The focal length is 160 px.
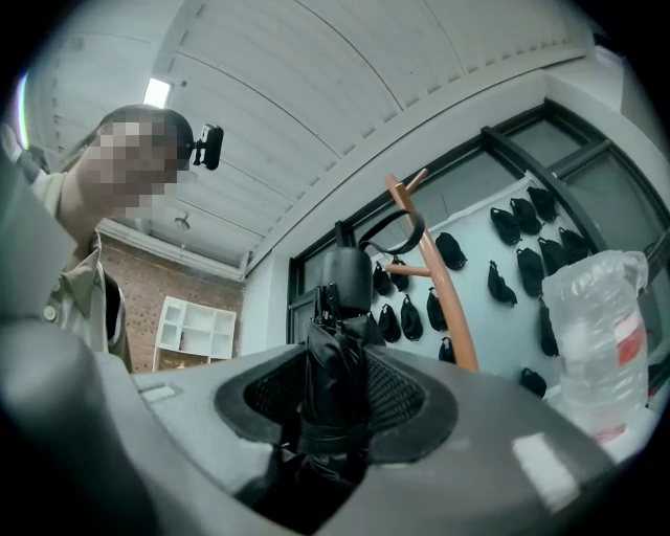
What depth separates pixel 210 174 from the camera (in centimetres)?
124.6

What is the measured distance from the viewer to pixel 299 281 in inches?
83.72

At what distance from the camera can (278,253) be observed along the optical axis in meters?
2.11

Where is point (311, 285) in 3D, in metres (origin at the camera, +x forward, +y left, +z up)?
(2.014, 0.305, -0.208)

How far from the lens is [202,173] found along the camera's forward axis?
3.952 feet

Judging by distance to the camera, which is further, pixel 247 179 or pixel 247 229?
pixel 247 229

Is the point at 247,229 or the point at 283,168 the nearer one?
the point at 283,168

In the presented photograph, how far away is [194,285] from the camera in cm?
200.2

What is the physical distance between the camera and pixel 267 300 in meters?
1.76

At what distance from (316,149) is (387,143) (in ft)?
2.07

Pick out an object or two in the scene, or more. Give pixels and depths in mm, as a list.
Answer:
- umbrella (338,360): 87 mm
- coat rack (445,289): 232 mm

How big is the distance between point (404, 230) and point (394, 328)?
78.8cm

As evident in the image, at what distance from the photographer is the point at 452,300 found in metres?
0.22

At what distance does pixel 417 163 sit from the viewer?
1.13m

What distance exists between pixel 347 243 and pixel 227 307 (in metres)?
2.19

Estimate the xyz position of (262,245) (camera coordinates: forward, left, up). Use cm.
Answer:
(225.4, 110.0, 35.7)

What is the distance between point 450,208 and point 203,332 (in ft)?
9.95
